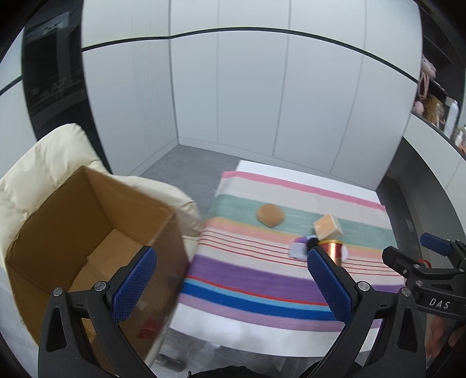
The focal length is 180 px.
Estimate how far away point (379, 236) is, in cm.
38.2
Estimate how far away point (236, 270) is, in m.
0.335
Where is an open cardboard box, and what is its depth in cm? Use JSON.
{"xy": [87, 232], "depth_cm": 33.1}
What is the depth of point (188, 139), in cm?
154.9
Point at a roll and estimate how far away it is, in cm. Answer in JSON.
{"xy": [270, 214], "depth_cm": 42.7}
